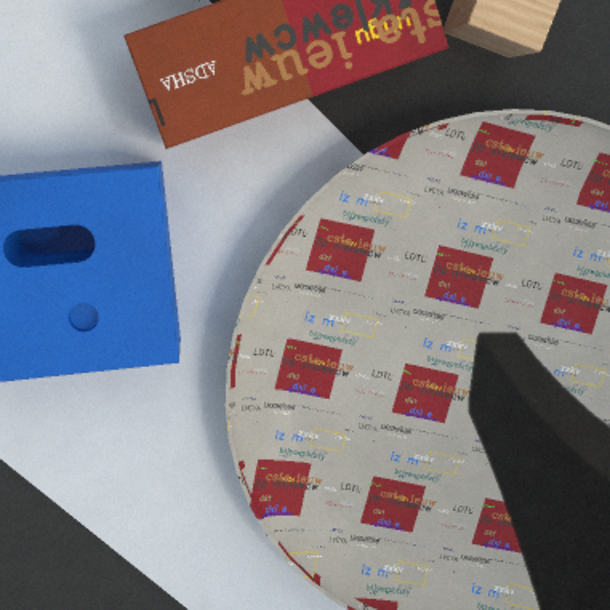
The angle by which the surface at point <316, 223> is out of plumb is 64 deg.
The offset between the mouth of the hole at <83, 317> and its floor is 4 millimetres.
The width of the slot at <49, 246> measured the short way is 14 millimetres.
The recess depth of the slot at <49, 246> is 27 millimetres.
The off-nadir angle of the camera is 16 deg.
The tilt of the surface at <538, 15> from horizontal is 0 deg.
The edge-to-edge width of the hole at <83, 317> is 11 millimetres.
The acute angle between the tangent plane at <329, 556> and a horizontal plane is 23 deg.
